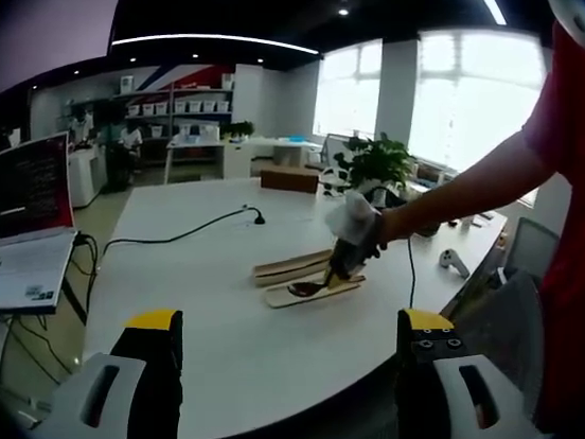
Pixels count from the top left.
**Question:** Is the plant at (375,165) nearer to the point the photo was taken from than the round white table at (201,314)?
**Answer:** No

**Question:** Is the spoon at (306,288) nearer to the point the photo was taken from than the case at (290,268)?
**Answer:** Yes

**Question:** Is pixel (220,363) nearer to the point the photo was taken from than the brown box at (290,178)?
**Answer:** Yes

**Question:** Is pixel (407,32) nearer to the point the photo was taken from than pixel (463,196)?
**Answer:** No

